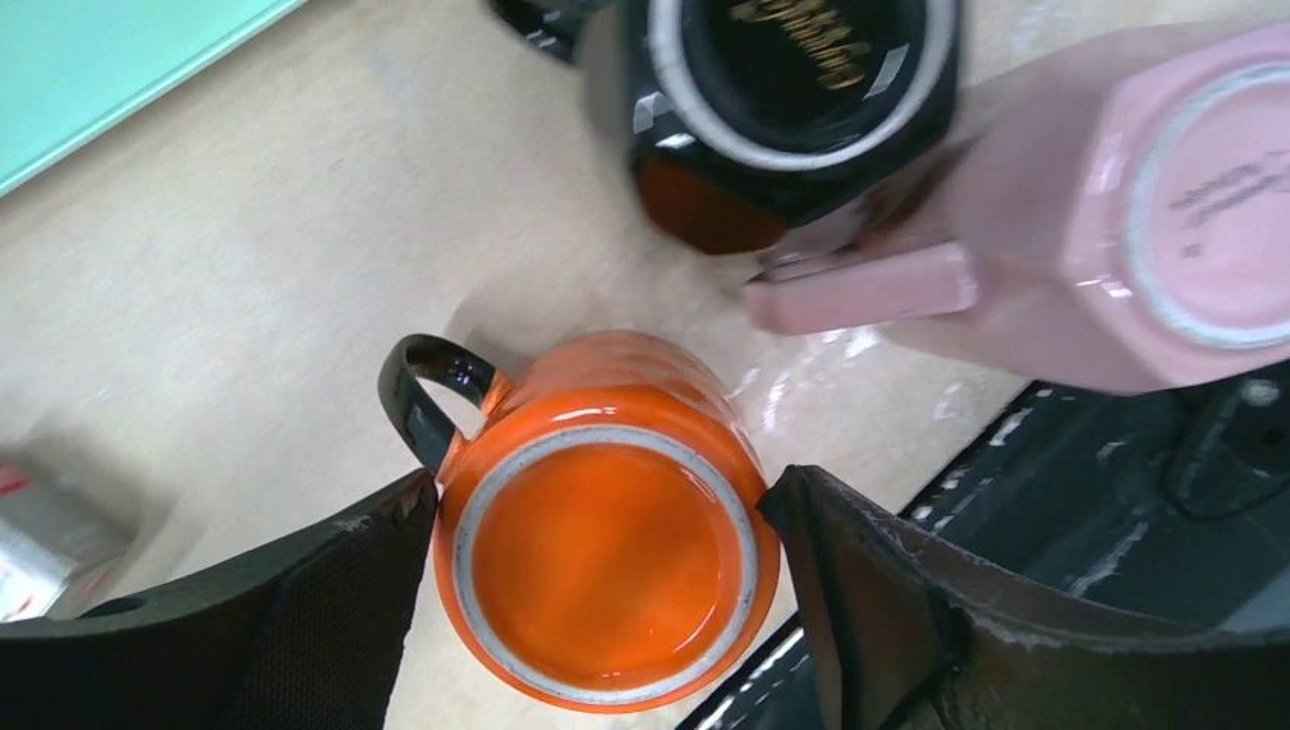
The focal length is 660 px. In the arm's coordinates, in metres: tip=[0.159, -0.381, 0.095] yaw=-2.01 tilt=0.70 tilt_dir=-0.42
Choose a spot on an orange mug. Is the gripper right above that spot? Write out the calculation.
Orange mug: at (601, 564)
Spot straight below the gripper: (620, 481)
Gap right in the picture ≈ -0.004 m
Gap up in the picture ≈ -0.016 m
Picture right, in the arm's axes = (cos(yaw), sin(yaw)) = (cos(-2.01), sin(-2.01)) = (-0.425, -0.905)
Picture up, in the arm's axes = (-sin(yaw), cos(yaw)) = (0.905, -0.425)
Move = gap right * picture right + gap up * picture up = -0.004 * (-0.425, -0.905) + (-0.016) * (0.905, -0.425) = (-0.013, 0.010) m
Goal = tip + move = (0.159, -0.381) + (-0.013, 0.010) = (0.146, -0.371) m
Distance to move = sqrt((-0.013)^2 + 0.010^2) = 0.016 m
Lined up (within 0.02 m)? 0.016 < 0.02, so yes
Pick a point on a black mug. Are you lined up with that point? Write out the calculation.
Black mug: at (793, 92)
Spot straight below the gripper: (620, 481)
Gap right in the picture ≈ 0.030 m
Gap up in the picture ≈ 0.076 m
Picture right, in the arm's axes = (cos(yaw), sin(yaw)) = (cos(-2.01), sin(-2.01)) = (-0.425, -0.905)
Picture up, in the arm's axes = (-sin(yaw), cos(yaw)) = (0.905, -0.425)
Move = gap right * picture right + gap up * picture up = 0.030 * (-0.425, -0.905) + 0.076 * (0.905, -0.425) = (0.056, -0.059) m
Goal = tip + move = (0.159, -0.381) + (0.056, -0.059) = (0.215, -0.440) m
Distance to move = sqrt(0.056^2 + (-0.059)^2) = 0.081 m
Lined up (within 0.02 m)? 0.081 >= 0.02, so no
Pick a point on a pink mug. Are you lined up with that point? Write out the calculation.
Pink mug: at (1127, 199)
Spot straight below the gripper: (620, 481)
Gap right in the picture ≈ 0.088 m
Gap up in the picture ≈ 0.059 m
Picture right, in the arm's axes = (cos(yaw), sin(yaw)) = (cos(-2.01), sin(-2.01)) = (-0.425, -0.905)
Picture up, in the arm's axes = (-sin(yaw), cos(yaw)) = (0.905, -0.425)
Move = gap right * picture right + gap up * picture up = 0.088 * (-0.425, -0.905) + 0.059 * (0.905, -0.425) = (0.016, -0.105) m
Goal = tip + move = (0.159, -0.381) + (0.016, -0.105) = (0.175, -0.486) m
Distance to move = sqrt(0.016^2 + (-0.105)^2) = 0.106 m
Lined up (within 0.02 m)? 0.106 >= 0.02, so no
